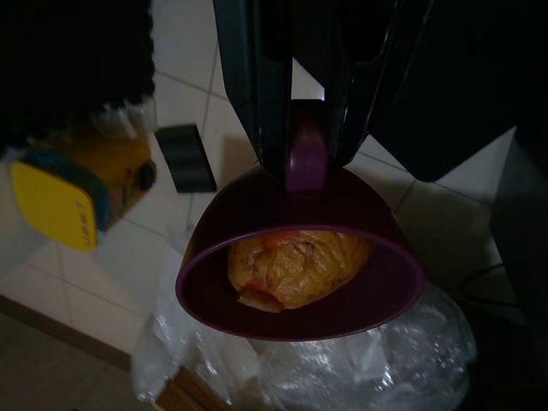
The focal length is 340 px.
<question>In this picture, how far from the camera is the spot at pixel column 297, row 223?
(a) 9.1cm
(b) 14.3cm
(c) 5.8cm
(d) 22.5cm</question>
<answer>a</answer>
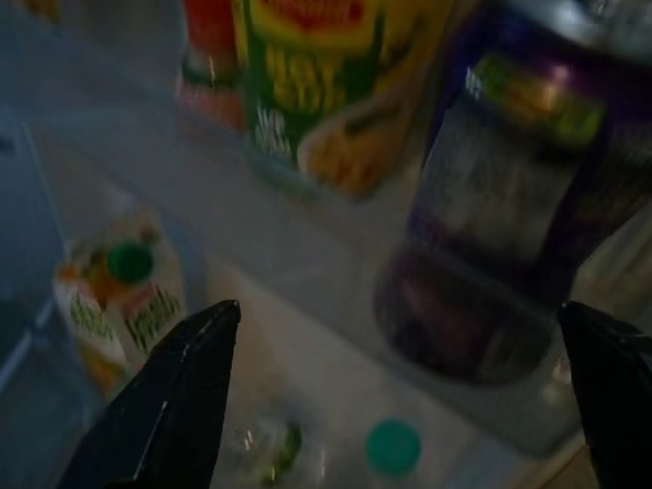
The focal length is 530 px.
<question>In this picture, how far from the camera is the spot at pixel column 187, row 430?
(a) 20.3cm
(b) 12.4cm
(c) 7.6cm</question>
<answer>c</answer>
